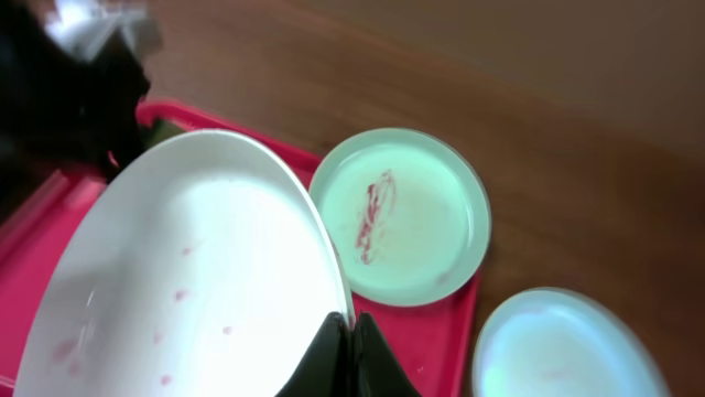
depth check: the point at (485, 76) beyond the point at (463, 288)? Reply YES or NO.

YES.

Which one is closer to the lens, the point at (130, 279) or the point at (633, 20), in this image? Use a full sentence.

Of the point at (633, 20) and the point at (130, 279), the one nearer the lens is the point at (130, 279).

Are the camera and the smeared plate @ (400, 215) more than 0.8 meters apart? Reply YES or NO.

NO.

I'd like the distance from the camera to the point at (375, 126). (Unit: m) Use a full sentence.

The point at (375, 126) has a depth from the camera of 0.448 meters.

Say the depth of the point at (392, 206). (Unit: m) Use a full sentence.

The camera sees the point at (392, 206) at a depth of 0.379 meters.

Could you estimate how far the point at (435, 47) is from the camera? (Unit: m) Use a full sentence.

The z-distance from the camera to the point at (435, 47) is 0.523 meters.

